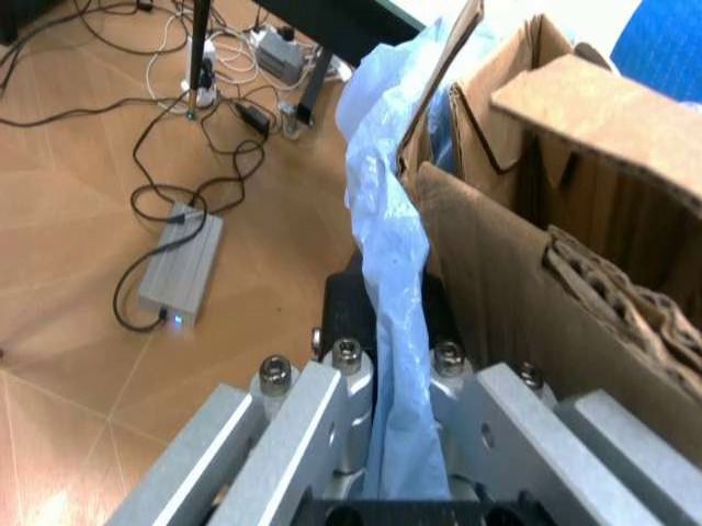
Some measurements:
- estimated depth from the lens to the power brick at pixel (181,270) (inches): 34.3
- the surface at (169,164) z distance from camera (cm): 106.4
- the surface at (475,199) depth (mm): 107
